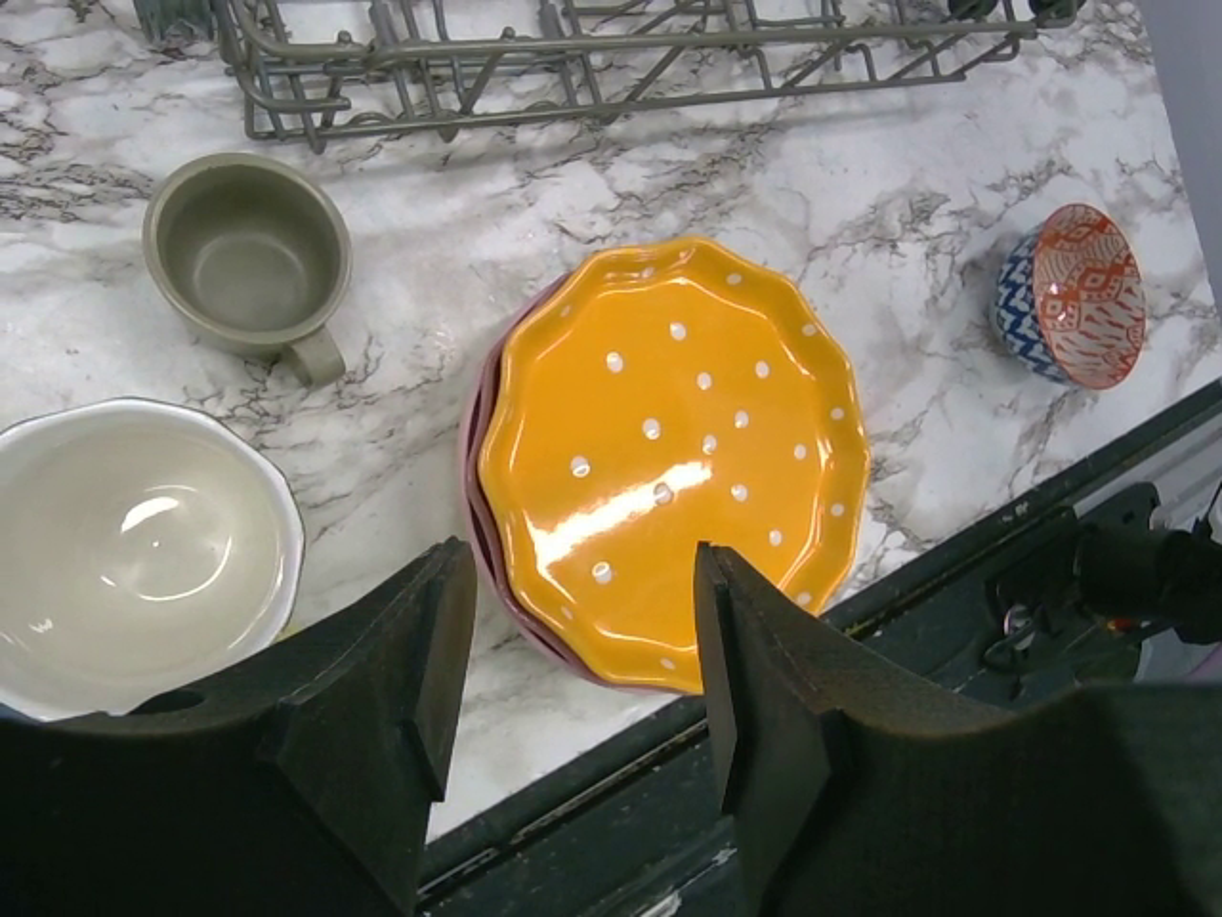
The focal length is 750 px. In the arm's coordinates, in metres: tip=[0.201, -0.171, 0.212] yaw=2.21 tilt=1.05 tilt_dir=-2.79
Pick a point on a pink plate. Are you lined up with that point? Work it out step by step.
Pink plate: at (474, 478)
Going straight down, the gripper lands at: (399, 554)
Offset right in the picture ≈ 0.017 m
Offset up in the picture ≈ 0.030 m
Picture right, in the arm's axes = (cos(yaw), sin(yaw)) = (cos(2.21), sin(2.21)) = (-0.597, 0.803)
Picture up, in the arm's axes = (-sin(yaw), cos(yaw)) = (-0.803, -0.597)
Move = offset right × picture right + offset up × picture up = 0.017 × (-0.597, 0.803) + 0.030 × (-0.803, -0.597) = (-0.034, -0.004) m
Goal = tip + move = (0.201, -0.171) + (-0.034, -0.004) = (0.167, -0.175) m
Length of the move = √((-0.034)² + (-0.004)²) = 0.034 m
Lined up (within 0.02 m)? 0.034 ≥ 0.02, so no
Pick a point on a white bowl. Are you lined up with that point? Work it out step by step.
White bowl: at (134, 545)
Going straight down, the gripper lands at: (399, 554)
Offset right in the picture ≈ -0.100 m
Offset up in the picture ≈ 0.005 m
Picture right, in the arm's axes = (cos(yaw), sin(yaw)) = (cos(2.21), sin(2.21)) = (-0.597, 0.803)
Picture up, in the arm's axes = (-sin(yaw), cos(yaw)) = (-0.803, -0.597)
Move = offset right × picture right + offset up × picture up = -0.100 × (-0.597, 0.803) + 0.005 × (-0.803, -0.597) = (0.056, -0.083) m
Goal = tip + move = (0.201, -0.171) + (0.056, -0.083) = (0.257, -0.254) m
Length of the move = √(0.056² + (-0.083)²) = 0.100 m
Lined up (within 0.02 m)? 0.100 ≥ 0.02, so no
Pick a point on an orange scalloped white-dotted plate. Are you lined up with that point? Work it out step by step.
Orange scalloped white-dotted plate: at (669, 459)
Going straight down, the gripper lands at: (399, 554)
Offset right in the picture ≈ 0.107 m
Offset up in the picture ≈ 0.042 m
Picture right, in the arm's axes = (cos(yaw), sin(yaw)) = (cos(2.21), sin(2.21)) = (-0.597, 0.803)
Picture up, in the arm's axes = (-sin(yaw), cos(yaw)) = (-0.803, -0.597)
Move = offset right × picture right + offset up × picture up = 0.107 × (-0.597, 0.803) + 0.042 × (-0.803, -0.597) = (-0.098, 0.061) m
Goal = tip + move = (0.201, -0.171) + (-0.098, 0.061) = (0.103, -0.110) m
Length of the move = √((-0.098)² + 0.061²) = 0.115 m
Lined up (within 0.02 m)? 0.115 ≥ 0.02, so no
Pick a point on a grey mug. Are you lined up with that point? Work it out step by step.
Grey mug: at (245, 258)
Going straight down, the gripper lands at: (399, 554)
Offset right in the picture ≈ -0.068 m
Offset up in the picture ≈ 0.119 m
Picture right, in the arm's axes = (cos(yaw), sin(yaw)) = (cos(2.21), sin(2.21)) = (-0.597, 0.803)
Picture up, in the arm's axes = (-sin(yaw), cos(yaw)) = (-0.803, -0.597)
Move = offset right × picture right + offset up × picture up = -0.068 × (-0.597, 0.803) + 0.119 × (-0.803, -0.597) = (-0.055, -0.126) m
Goal = tip + move = (0.201, -0.171) + (-0.055, -0.126) = (0.146, -0.297) m
Length of the move = √((-0.055)² + (-0.126)²) = 0.137 m
Lined up (within 0.02 m)? 0.137 ≥ 0.02, so no
